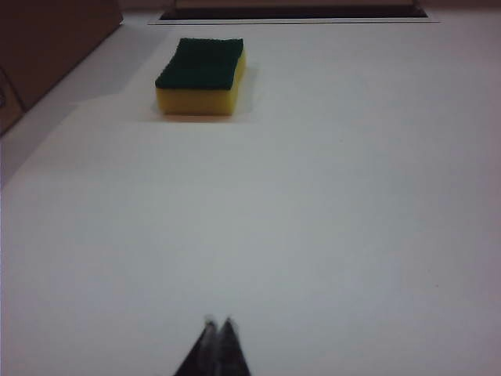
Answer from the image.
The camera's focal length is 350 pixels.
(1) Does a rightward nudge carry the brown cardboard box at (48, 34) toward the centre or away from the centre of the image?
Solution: toward the centre
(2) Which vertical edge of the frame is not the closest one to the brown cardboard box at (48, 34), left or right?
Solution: right
